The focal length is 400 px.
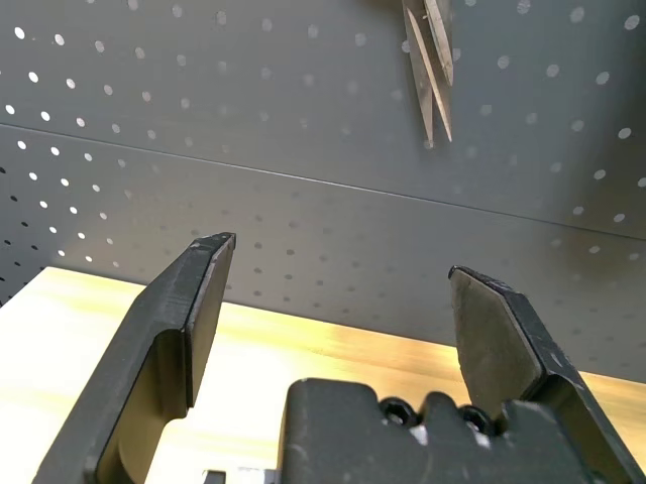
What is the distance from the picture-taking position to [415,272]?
0.28 m

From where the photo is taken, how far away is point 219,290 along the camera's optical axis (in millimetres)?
110

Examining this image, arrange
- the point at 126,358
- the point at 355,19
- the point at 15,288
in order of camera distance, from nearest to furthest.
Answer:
the point at 126,358 → the point at 355,19 → the point at 15,288

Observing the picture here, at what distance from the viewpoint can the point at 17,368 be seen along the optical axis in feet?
0.92

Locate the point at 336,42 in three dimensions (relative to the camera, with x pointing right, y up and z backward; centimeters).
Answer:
(0.8, 10.1, -19.7)

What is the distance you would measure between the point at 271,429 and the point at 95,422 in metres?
0.20

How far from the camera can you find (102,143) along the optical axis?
0.25 m

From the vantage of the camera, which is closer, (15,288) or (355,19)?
(355,19)

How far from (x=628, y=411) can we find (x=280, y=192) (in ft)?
0.90

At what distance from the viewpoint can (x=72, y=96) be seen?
0.23m

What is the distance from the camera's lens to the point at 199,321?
0.286ft

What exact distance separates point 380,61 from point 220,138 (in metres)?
0.10

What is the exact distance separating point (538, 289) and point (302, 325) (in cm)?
17.1

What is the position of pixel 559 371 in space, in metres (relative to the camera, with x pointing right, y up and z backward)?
(0.047, -0.024, -0.077)

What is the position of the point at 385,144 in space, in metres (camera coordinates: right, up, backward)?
(0.036, 0.057, -0.225)

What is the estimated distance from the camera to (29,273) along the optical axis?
0.34 meters

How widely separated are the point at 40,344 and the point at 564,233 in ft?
1.22

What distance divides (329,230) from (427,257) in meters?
0.07

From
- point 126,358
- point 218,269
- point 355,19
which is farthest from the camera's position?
point 355,19

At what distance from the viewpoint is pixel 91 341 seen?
0.983 feet

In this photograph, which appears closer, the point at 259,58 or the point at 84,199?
the point at 259,58

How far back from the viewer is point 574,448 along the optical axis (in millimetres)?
61

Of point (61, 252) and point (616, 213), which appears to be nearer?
point (616, 213)
